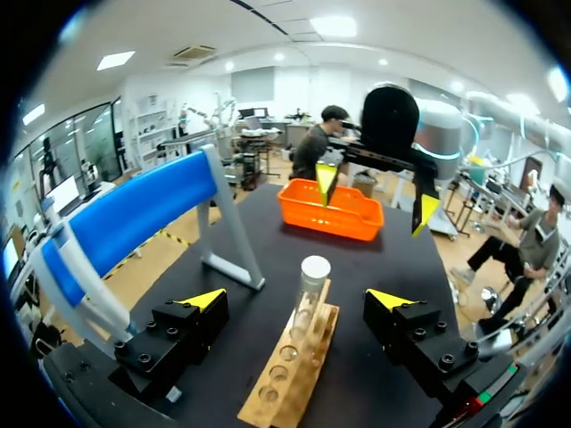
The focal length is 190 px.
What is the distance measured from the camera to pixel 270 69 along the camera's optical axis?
4156mm

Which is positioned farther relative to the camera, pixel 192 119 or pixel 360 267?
pixel 192 119

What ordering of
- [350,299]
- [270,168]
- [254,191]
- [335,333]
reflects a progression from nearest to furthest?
1. [335,333]
2. [350,299]
3. [254,191]
4. [270,168]

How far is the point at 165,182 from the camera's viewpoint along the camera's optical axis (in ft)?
0.607

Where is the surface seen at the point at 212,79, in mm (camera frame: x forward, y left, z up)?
(4117, 2488, 4372)

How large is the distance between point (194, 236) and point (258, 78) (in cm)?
527.2

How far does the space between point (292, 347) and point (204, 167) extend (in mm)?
264

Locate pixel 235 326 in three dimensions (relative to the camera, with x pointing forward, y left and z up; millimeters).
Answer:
(291, 105, -184)

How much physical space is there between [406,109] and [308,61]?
5362mm

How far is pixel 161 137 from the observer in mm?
3350

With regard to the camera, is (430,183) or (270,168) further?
(270,168)

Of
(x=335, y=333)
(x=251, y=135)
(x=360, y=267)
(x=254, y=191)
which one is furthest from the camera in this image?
(x=251, y=135)

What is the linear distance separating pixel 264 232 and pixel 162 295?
315 millimetres

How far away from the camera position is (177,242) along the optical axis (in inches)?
62.40

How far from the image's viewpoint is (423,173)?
0.586ft

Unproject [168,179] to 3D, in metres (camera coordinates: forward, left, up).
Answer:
(0.188, 0.153, 0.053)

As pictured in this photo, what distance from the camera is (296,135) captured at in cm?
362.6

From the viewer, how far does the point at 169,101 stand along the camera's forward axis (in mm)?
3171

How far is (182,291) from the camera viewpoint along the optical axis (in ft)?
1.107

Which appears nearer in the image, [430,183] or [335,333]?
[430,183]

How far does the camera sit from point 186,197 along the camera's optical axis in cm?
21.3

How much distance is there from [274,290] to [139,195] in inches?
11.73

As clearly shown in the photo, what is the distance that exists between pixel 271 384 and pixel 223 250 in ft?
1.168
